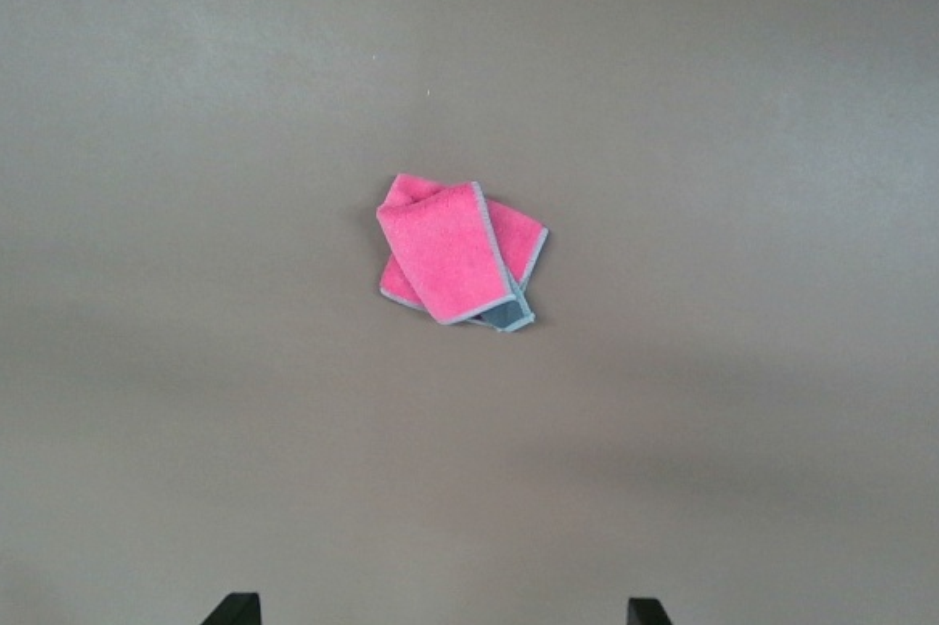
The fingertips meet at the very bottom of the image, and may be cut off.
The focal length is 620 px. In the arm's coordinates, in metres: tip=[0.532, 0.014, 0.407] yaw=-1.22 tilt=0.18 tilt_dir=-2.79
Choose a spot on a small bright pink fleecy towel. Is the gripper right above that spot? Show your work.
Small bright pink fleecy towel: at (463, 248)
Spot straight below the gripper: (473, 319)
Offset right in the image ~ -0.006 m
Offset up in the image ~ 0.064 m
Image right, in the arm's axes = (cos(yaw), sin(yaw)) = (cos(-1.22), sin(-1.22)) = (0.344, -0.939)
Image up, in the arm's axes = (-sin(yaw), cos(yaw)) = (0.939, 0.344)
Move = offset right * image right + offset up * image up = -0.006 * (0.344, -0.939) + 0.064 * (0.939, 0.344) = (0.058, 0.028) m
Goal = tip + move = (0.532, 0.014) + (0.058, 0.028) = (0.590, 0.042) m
Distance to move = sqrt(0.058**2 + 0.028**2) = 0.064 m
Lined up (within 0.02 m)? 0.064 >= 0.02, so no
